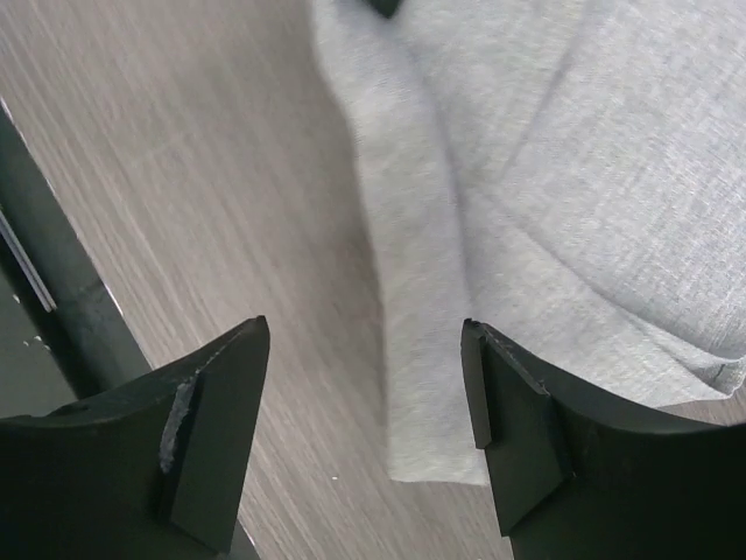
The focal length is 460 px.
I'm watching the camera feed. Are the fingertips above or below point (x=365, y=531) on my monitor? above
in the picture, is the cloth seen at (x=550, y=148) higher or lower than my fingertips higher
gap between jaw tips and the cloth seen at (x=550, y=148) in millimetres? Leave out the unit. 142
